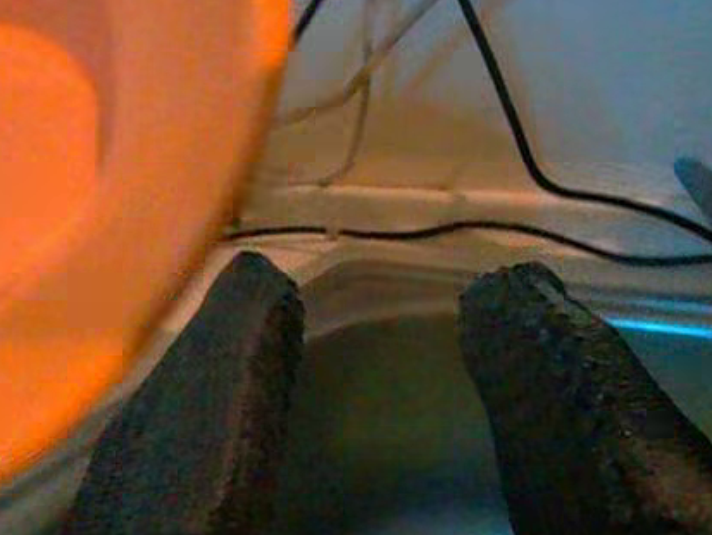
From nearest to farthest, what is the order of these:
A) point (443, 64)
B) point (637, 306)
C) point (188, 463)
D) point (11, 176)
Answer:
point (188, 463)
point (11, 176)
point (637, 306)
point (443, 64)

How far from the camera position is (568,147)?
0.445m

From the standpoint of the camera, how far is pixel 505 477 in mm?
89

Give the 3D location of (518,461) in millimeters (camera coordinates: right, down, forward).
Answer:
(20, 24, 85)

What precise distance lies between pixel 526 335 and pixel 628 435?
0.020m

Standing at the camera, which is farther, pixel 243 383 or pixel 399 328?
pixel 399 328

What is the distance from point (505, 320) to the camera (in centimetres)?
9.2

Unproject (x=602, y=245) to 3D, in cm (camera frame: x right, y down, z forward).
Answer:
(15.8, -1.4, 44.4)

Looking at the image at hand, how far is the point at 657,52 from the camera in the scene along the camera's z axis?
0.400 m

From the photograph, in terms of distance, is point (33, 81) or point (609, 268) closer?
point (33, 81)

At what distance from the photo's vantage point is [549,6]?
1.376 feet

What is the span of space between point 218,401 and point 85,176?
0.129 meters

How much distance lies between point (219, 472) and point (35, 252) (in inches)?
4.94

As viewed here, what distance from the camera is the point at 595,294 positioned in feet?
1.313

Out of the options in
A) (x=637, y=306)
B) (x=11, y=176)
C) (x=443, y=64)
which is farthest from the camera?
(x=443, y=64)

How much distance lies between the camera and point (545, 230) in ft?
1.514

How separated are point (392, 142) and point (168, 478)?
0.468 metres

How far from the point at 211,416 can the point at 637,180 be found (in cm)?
41.7

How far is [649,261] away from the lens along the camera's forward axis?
1.403 feet

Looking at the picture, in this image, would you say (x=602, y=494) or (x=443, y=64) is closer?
(x=602, y=494)

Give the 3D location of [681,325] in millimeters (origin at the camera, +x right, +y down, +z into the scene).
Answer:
(171, 30, 366)

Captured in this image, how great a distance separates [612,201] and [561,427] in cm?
36.1

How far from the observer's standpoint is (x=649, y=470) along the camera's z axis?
0.209ft
